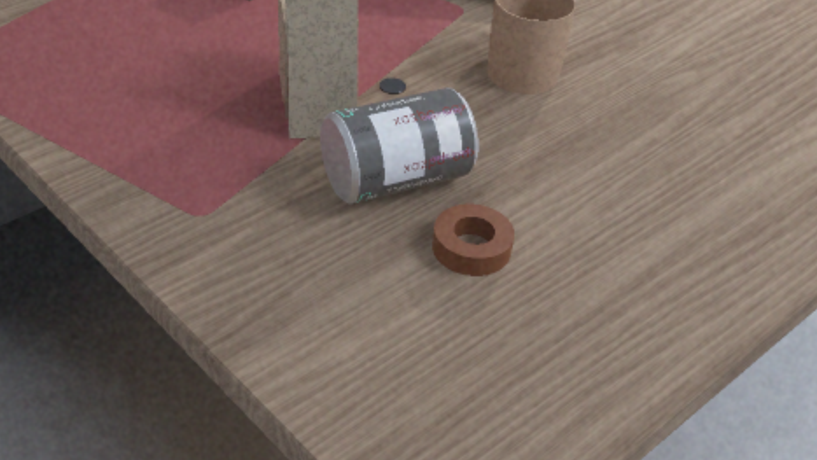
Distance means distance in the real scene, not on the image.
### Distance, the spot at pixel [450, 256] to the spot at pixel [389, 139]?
0.102 m

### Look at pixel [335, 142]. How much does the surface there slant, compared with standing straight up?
1 deg

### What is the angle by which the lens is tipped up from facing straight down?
48 deg

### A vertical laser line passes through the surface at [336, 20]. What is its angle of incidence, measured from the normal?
76 deg

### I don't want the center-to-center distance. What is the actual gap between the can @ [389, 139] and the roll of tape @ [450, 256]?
0.031 m

